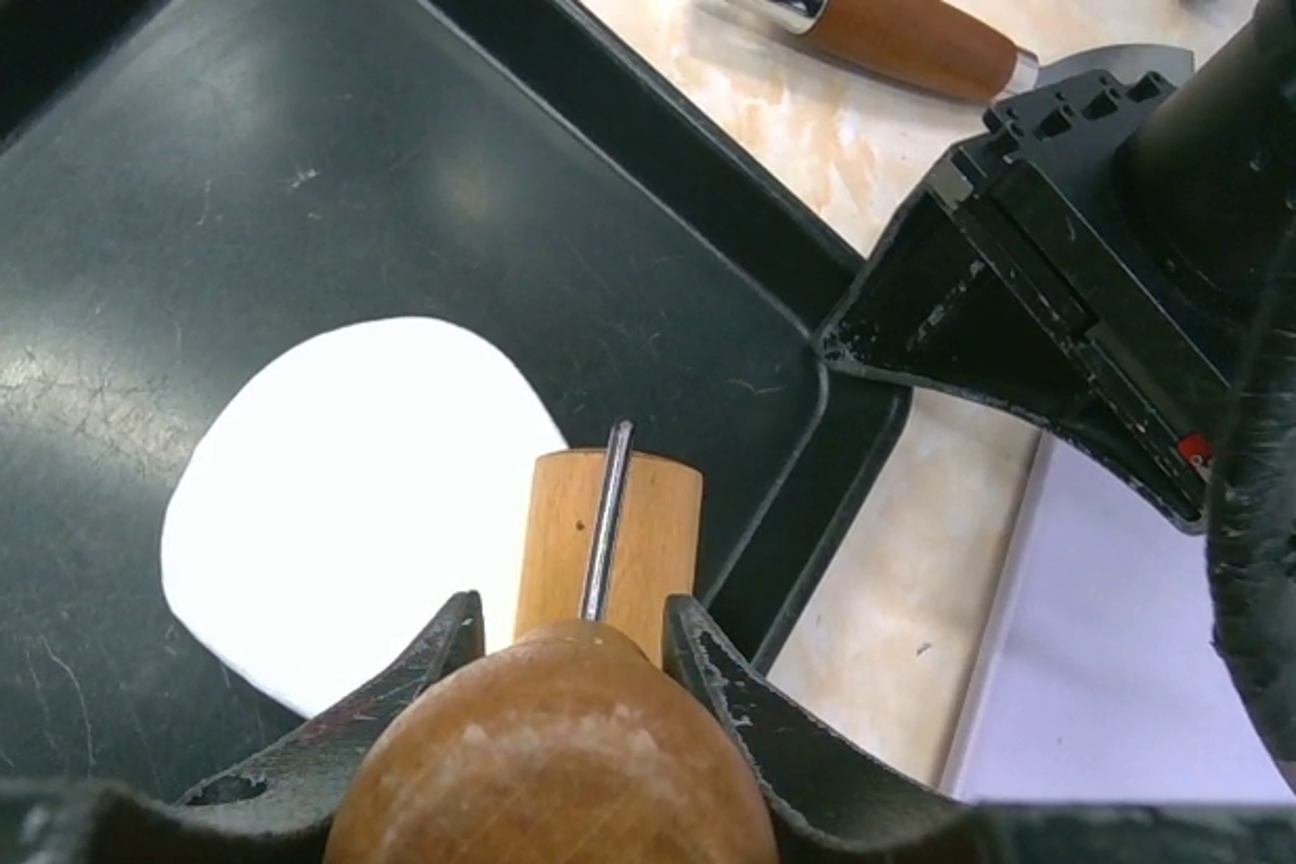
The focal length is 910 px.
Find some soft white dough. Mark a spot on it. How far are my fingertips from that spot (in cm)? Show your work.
Where the fingertips would meet: pixel (575, 635), depth ~ 14.9 cm
Soft white dough: pixel (349, 502), depth ~ 22.9 cm
Ahead = object depth - fingertip depth = 22.9 - 14.9 = 8.0 cm
Right of the fingertips ~ -5.9 cm
Down from the fingertips ~ -2.2 cm
Distance = sqrt(ahead**2 + right**2 + down**2) = sqrt(8.0**2 + (-5.9)**2 + (-2.2)**2) = 10.2 cm
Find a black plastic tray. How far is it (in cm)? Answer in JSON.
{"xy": [120, 189], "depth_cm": 22.2}
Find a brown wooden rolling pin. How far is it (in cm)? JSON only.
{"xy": [552, 854], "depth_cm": 5.9}
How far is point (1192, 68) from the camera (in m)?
0.365
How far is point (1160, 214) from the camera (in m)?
0.174
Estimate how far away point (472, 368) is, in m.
0.243
